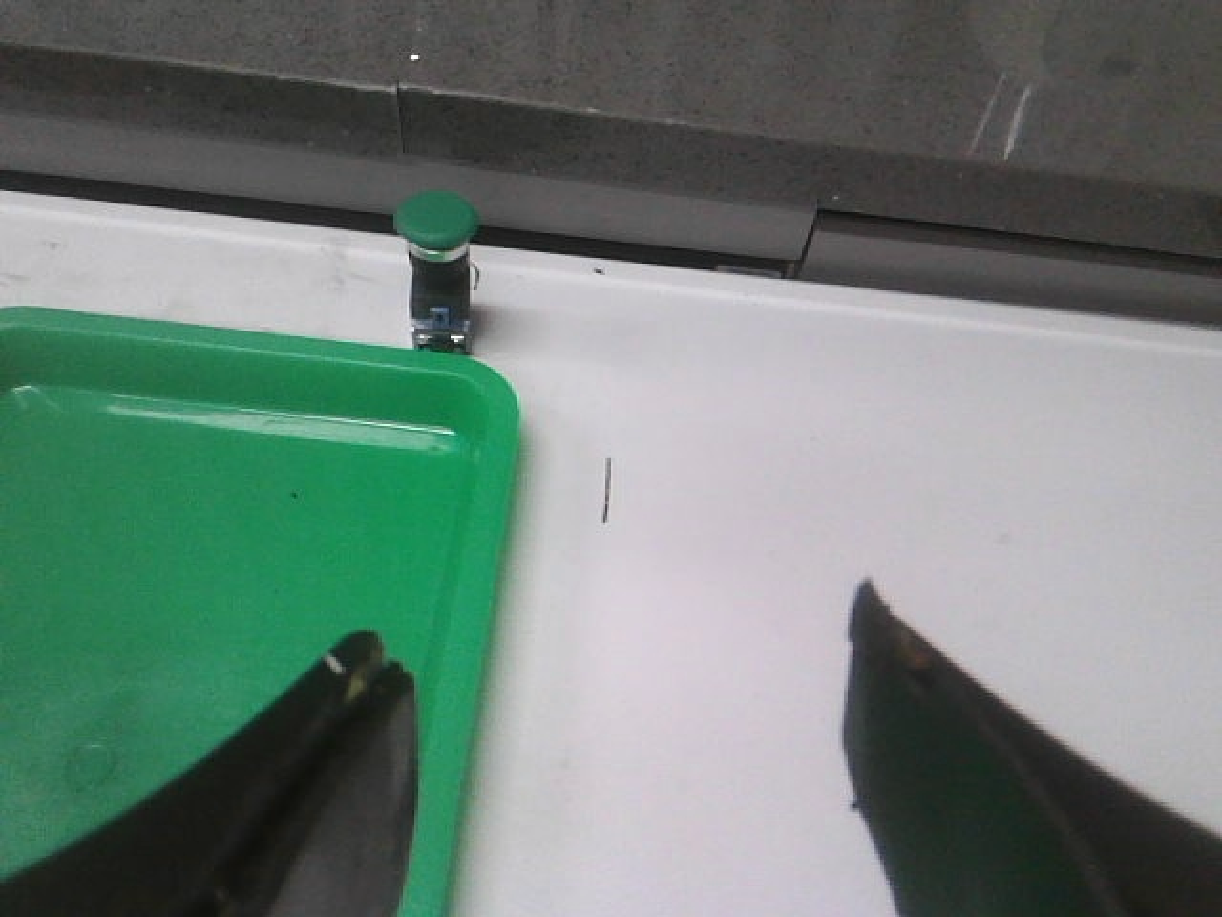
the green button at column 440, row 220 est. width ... 3.8 centimeters.
